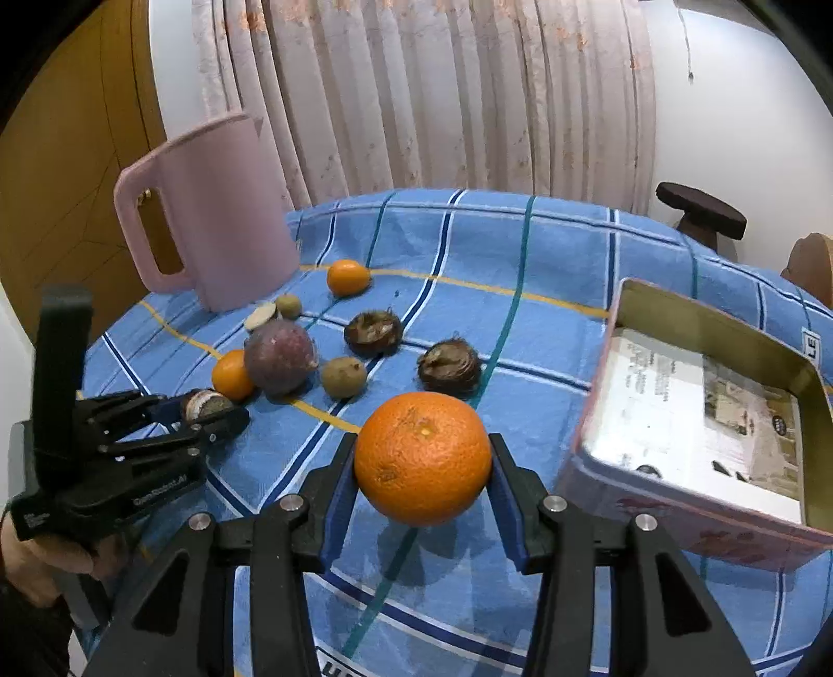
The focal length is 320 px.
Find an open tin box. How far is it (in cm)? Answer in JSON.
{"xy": [651, 485], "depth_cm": 9.0}
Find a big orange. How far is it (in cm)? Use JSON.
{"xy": [423, 457], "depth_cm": 9.2}
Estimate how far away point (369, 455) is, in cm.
9.7
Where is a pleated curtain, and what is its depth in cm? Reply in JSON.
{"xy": [443, 94], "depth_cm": 80.9}
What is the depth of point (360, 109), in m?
0.72
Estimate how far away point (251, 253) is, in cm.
29.5
